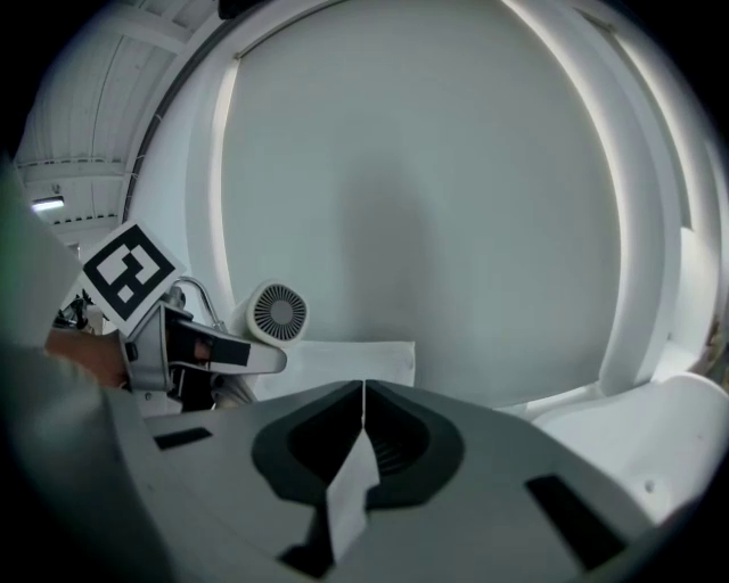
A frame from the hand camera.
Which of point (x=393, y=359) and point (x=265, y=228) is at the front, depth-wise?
Point (x=393, y=359).
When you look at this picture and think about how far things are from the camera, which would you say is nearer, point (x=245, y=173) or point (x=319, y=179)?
Point (x=319, y=179).
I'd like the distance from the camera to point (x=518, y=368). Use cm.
39.3 centimetres.
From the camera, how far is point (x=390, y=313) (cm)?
46.1 centimetres.
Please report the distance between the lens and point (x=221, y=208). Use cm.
56.2 centimetres.
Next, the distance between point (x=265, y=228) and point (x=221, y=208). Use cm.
31.5 centimetres.
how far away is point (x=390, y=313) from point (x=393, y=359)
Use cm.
17.9 centimetres.
